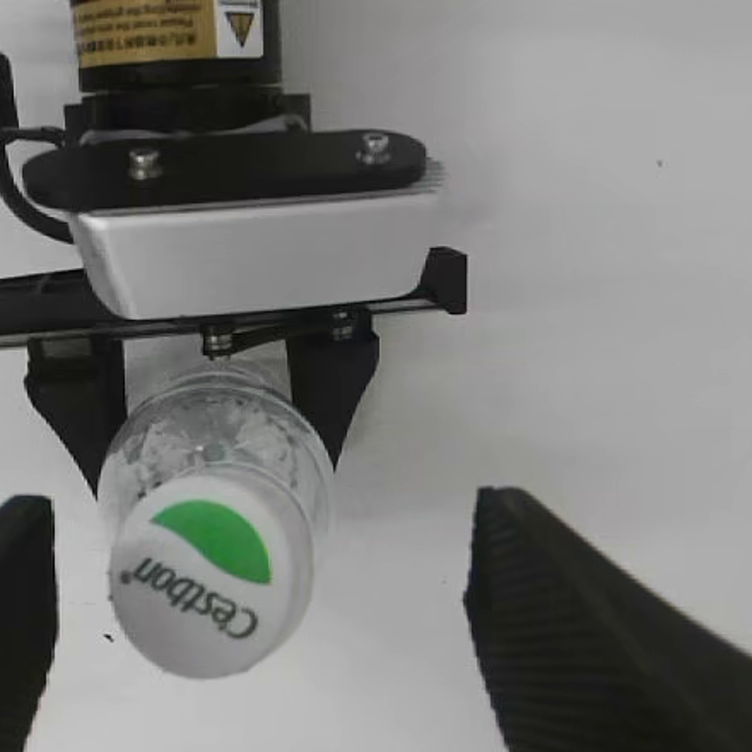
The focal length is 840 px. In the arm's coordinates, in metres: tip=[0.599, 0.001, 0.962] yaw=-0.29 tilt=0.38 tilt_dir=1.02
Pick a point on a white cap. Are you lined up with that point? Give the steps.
White cap: pixel (214, 580)
Going straight down, the gripper lands at: (257, 528)
Gap right in the picture ≈ -0.007 m
Gap up in the picture ≈ -0.008 m
Picture right, in the arm's axes = (cos(yaw), sin(yaw)) = (cos(-0.29), sin(-0.29)) = (0.958, -0.286)
Picture up, in the arm's axes = (-sin(yaw), cos(yaw)) = (0.286, 0.958)
Move = gap right × picture right + gap up × picture up = -0.007 × (0.958, -0.286) + (-0.008) × (0.286, 0.958) = (-0.009, -0.006) m
Goal = tip + move = (0.599, 0.001) + (-0.009, -0.006) = (0.590, -0.005) m
Length of the move = √((-0.009)² + (-0.006)²) = 0.011 m
Lined up (within 0.02 m)? 0.011 < 0.02, so yes
